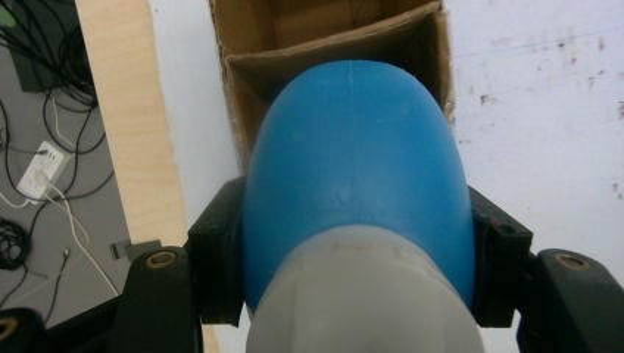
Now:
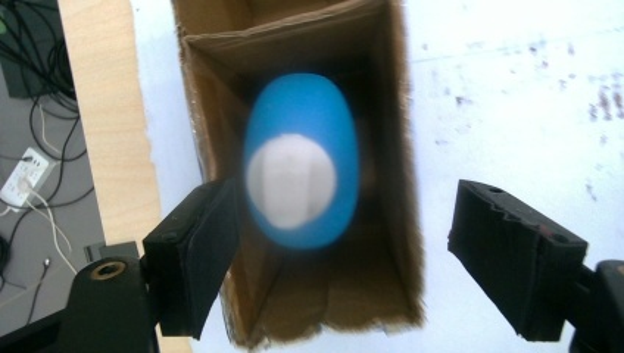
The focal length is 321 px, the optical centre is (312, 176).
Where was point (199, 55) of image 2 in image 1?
[238, 72]
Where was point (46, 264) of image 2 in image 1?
[65, 254]
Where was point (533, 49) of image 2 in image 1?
[561, 44]
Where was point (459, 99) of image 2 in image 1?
[484, 97]
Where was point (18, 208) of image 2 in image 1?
[36, 200]
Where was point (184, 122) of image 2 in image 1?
[206, 124]
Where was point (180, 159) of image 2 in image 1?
[202, 160]
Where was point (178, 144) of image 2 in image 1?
[200, 146]
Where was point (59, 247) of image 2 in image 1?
[77, 238]
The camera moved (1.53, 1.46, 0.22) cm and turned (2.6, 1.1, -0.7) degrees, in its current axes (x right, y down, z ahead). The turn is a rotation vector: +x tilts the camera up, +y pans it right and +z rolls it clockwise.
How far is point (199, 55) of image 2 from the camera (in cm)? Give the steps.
Same point in image 1: (238, 72)
Lens distortion: small
Corrected for the turn = (238, 72) rotated by (-2.6, -1.1, 0.7) degrees = (234, 87)
Parallax in x = 234 − 199 = 35 px
Pixels from centre = 234 − 312 = -78 px
Depth = (focal length × move right − pixels from centre × move ahead) / parallax = (321 × 1.53 − (-78) × 0.22) / 35 = (491.13 − (-17.16)) / 35 = 508.29 / 35 = 14.5 cm
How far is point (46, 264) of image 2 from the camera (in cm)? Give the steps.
Same point in image 1: (65, 254)
Lens distortion: small
Corrected for the turn = (65, 254) rotated by (-2.6, -1.1, 0.7) degrees = (51, 268)
Parallax in x = 51 − 46 = 5 px, too small to triangulate
Estimated depth ≈ 111.2 cm
